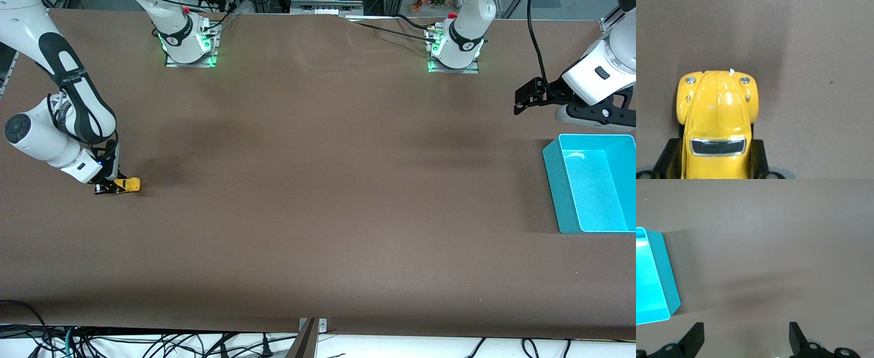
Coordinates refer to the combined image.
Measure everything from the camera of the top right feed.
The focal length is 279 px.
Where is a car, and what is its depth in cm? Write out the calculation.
Pixel: (717, 147)
Opposite edges: (682, 147), (749, 147)
Span in pixels = 749 - 682 = 67 px
True span ≈ 3.4 cm
Distance from the camera = focal length × true span / span in pixels = 279 × 3.4 / 67 = 14.2 cm
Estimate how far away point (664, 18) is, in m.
0.167
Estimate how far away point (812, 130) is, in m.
0.177
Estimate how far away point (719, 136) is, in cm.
13.9
